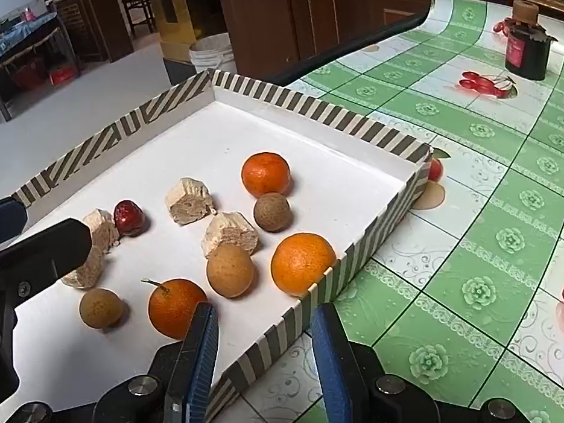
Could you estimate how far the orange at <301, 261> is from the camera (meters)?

0.176 m.

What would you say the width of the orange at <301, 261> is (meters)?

0.033 m.

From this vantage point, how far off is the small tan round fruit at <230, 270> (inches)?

7.5 in.

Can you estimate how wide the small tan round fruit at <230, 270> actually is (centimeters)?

2.7 cm.

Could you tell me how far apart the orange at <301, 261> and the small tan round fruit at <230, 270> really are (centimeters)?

3.8 cm.

